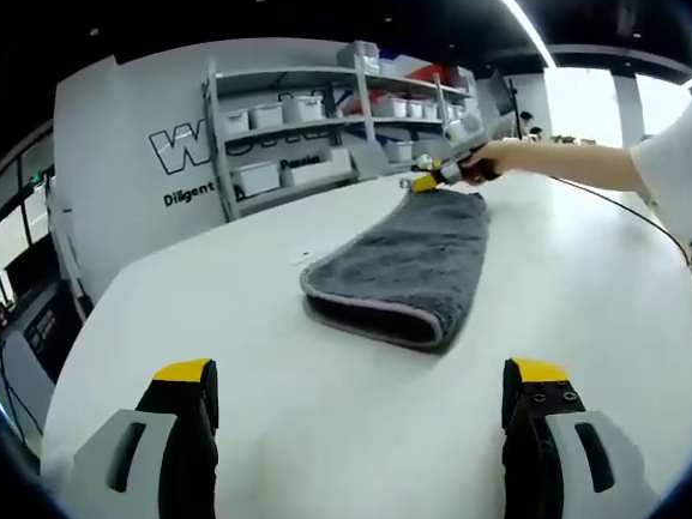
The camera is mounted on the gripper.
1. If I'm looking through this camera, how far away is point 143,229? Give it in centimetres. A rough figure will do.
180 centimetres
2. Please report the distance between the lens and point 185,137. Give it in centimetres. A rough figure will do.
188 centimetres
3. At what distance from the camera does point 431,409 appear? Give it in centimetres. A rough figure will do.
13 centimetres
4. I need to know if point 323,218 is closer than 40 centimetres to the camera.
No
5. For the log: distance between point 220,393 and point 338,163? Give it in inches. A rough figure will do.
101 inches
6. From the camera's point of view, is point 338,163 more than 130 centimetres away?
Yes
